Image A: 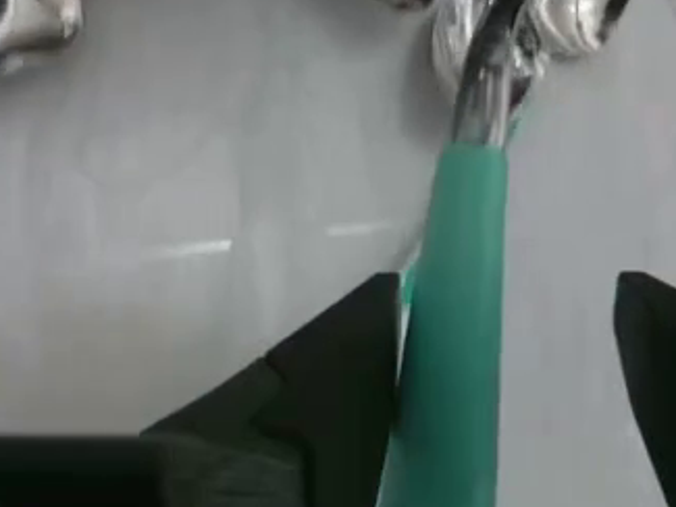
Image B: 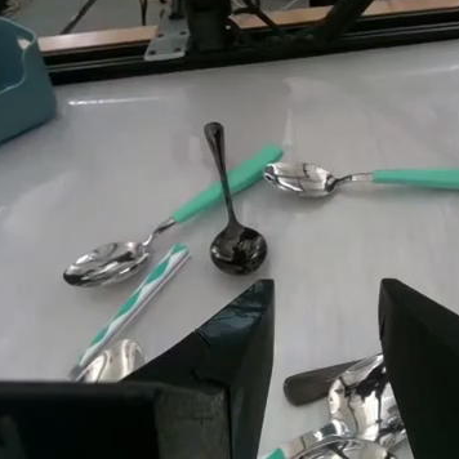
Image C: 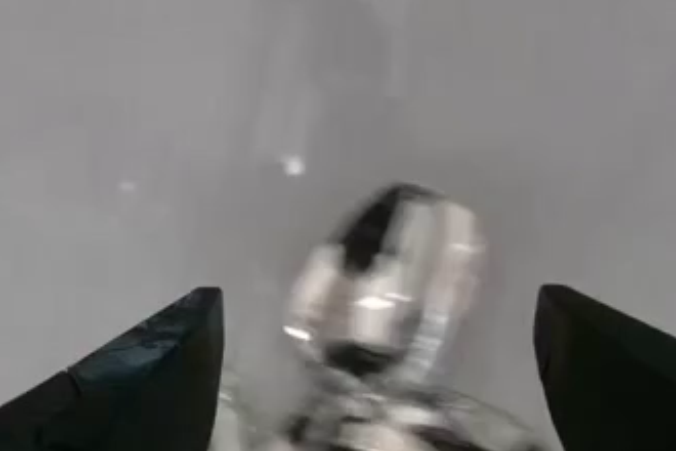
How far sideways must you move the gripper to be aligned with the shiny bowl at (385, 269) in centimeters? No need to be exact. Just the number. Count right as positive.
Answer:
1
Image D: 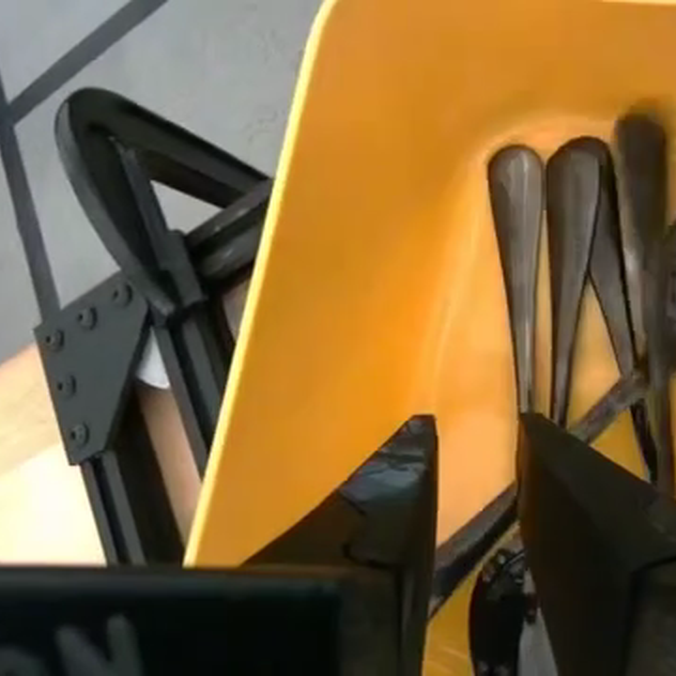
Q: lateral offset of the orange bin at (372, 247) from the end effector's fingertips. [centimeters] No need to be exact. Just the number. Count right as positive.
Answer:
-2
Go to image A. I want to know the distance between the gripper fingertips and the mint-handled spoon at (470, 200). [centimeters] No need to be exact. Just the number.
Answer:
2
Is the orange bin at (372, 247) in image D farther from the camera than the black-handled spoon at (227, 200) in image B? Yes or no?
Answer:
No.
